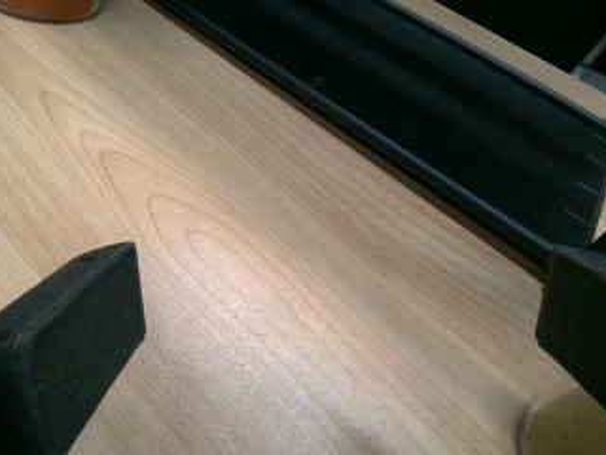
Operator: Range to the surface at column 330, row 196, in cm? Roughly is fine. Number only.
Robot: 21
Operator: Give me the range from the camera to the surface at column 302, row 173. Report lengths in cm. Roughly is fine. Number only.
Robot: 22
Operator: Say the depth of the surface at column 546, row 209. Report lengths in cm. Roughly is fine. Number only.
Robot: 23
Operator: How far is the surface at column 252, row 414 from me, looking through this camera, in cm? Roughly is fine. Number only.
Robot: 13
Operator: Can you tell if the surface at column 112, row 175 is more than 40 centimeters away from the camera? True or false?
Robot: False.
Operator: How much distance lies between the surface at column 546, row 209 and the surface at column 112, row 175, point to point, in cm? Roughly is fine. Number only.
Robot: 23
